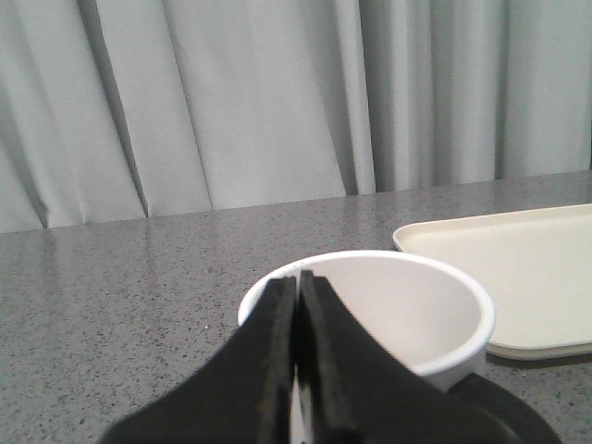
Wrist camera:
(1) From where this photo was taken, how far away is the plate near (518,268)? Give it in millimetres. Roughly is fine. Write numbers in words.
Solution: Three hundred seventy-three millimetres.
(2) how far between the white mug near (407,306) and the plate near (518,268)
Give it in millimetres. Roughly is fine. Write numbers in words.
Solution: Two hundred twelve millimetres.
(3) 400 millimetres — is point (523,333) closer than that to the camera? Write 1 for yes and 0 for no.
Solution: 1
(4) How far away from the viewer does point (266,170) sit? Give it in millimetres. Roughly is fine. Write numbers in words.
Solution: Six hundred thirty-five millimetres.
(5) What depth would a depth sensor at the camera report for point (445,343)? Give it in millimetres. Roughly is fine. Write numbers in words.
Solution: One hundred eighty-six millimetres.
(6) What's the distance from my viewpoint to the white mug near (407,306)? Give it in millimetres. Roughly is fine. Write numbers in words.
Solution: Two hundred six millimetres.
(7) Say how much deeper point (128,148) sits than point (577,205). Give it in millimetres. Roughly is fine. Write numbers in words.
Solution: One hundred fifty millimetres.
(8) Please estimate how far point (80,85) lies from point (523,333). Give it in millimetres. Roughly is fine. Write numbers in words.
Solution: Five hundred fifty-three millimetres.
